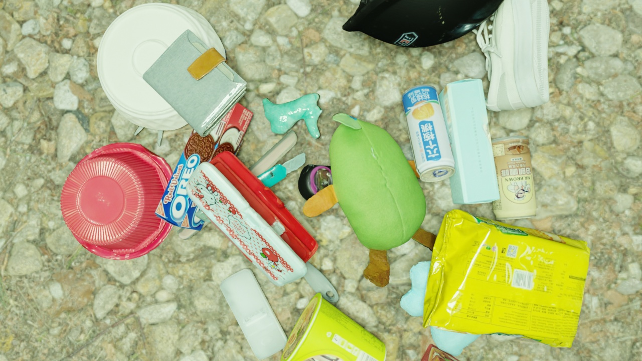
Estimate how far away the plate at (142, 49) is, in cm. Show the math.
Edge pixels: (97, 55), (225, 55)
Real size across the view ≈ 20.0 cm
Apparent size = 225 - 97 = 128 px
Focal length ≈ 460 px
Distance from the camera = focal length · real size / apparent size = 460 · 20.0 / 128 = 71.9 cm
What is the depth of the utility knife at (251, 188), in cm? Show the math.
Edge pixels: (207, 163), (303, 163)
Real size across the view ≈ 14.4 cm
Apparent size = 303 - 207 = 96 px
Distance from the camera = focal length · real size / apparent size = 460 · 14.4 / 96 = 69.0 cm
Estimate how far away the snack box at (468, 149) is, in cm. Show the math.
Edge pixels: (459, 80), (477, 203)
Real size across the view ≈ 18.0 cm
Apparent size = √((477 - 459)² + (203 - 80)²) = 124 px
Distance from the camera = focal length · real size / apparent size = 460 · 18.0 / 124 = 66.8 cm
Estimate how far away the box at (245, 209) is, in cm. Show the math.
Edge pixels: (199, 165), (308, 273)
Real size across the view ≈ 20.9 cm
Apparent size = √((308 - 199)² + (273 - 165)²) = 153 px
Distance from the camera = focal length · real size / apparent size = 460 · 20.9 / 153 = 62.8 cm
